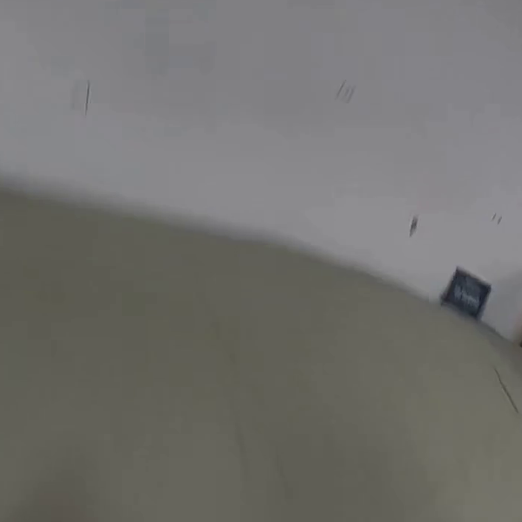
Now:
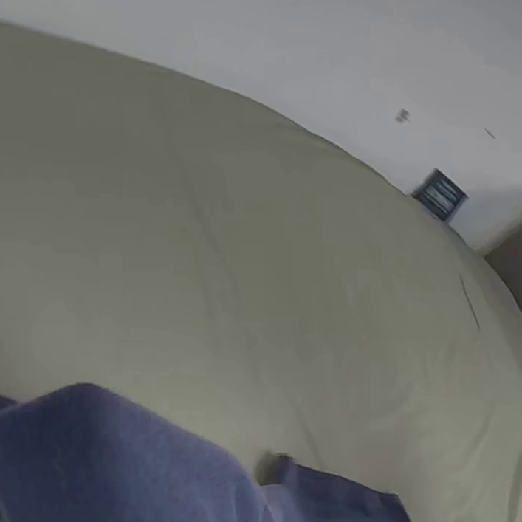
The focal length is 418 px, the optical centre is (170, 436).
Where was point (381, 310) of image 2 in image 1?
[416, 413]
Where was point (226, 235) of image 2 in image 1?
[263, 360]
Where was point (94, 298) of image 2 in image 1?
[146, 420]
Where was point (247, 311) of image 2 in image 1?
[286, 426]
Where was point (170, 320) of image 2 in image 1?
[215, 438]
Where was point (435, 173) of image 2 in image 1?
[457, 273]
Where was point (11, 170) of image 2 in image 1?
[69, 309]
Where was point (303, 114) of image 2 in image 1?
[326, 239]
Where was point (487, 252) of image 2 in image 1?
out of view
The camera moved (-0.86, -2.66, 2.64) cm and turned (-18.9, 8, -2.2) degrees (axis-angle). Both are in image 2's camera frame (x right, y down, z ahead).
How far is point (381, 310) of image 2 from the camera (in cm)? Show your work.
In image 1: (416, 413)
Lens distortion: too large to triangulate
Estimated depth ≈ 51.2 cm
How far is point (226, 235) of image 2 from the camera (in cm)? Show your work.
In image 1: (263, 360)
Lens distortion: too large to triangulate
Estimated depth ≈ 42.9 cm
